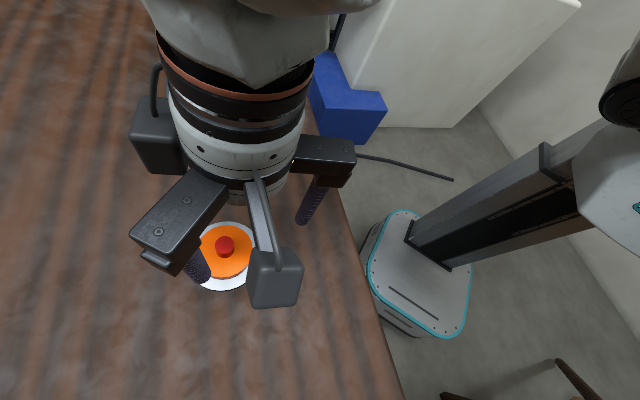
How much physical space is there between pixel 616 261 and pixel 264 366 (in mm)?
2577

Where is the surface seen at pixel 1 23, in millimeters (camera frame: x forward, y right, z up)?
(468, -613, 340)

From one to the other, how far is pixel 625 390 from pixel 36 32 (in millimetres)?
2949

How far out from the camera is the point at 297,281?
121 mm

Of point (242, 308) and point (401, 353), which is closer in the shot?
point (242, 308)

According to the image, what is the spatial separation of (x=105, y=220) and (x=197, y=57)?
415mm

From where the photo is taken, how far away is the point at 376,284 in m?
1.01

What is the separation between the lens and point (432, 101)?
1.75m

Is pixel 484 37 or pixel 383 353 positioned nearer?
pixel 383 353

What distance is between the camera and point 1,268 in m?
0.31

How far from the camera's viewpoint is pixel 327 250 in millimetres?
452

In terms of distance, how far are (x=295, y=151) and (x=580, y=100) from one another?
8.688 ft

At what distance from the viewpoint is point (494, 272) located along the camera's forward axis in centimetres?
156.0

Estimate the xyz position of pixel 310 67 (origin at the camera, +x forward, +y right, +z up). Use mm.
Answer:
(112, -4, 61)

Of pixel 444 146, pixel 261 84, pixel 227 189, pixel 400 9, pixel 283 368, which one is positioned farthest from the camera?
pixel 444 146

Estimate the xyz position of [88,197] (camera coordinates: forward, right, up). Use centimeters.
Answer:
(37.6, -35.8, 0.4)

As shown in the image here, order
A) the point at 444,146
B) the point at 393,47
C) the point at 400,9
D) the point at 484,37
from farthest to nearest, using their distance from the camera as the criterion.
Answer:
the point at 444,146
the point at 484,37
the point at 393,47
the point at 400,9

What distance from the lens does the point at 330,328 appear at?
392 millimetres

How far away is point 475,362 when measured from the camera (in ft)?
4.10

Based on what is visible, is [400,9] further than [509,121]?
No

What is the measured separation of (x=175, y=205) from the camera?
0.406 feet

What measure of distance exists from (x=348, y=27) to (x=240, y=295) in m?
1.57

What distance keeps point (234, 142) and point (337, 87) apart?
146.1 cm
